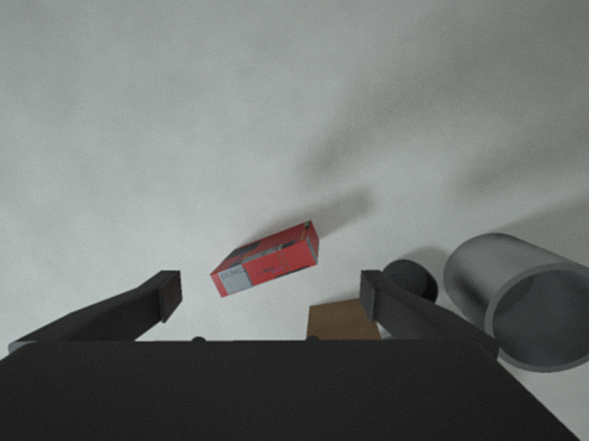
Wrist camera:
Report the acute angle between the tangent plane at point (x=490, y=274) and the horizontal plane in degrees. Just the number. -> 89
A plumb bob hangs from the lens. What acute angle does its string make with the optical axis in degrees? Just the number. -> 15
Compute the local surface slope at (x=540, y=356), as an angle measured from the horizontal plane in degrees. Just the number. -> 90
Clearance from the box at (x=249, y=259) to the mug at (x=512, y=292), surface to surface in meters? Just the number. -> 0.109
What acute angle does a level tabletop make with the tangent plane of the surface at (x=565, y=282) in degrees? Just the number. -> 90
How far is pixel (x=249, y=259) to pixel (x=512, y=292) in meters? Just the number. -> 0.221
